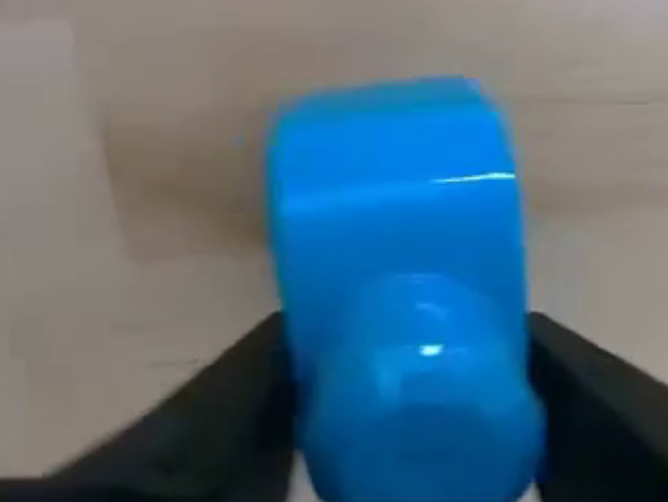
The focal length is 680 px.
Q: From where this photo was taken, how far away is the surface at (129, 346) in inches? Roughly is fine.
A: 6 in
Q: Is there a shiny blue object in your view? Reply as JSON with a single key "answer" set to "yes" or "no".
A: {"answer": "yes"}
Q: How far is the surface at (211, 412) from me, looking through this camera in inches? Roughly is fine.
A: 3 in
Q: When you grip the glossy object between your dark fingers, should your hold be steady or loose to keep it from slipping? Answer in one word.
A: Steady
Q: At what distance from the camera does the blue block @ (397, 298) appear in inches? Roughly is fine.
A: 3 in
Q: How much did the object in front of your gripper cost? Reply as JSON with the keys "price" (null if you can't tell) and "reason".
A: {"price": null, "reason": "The photo doesn't show what the object cost."}
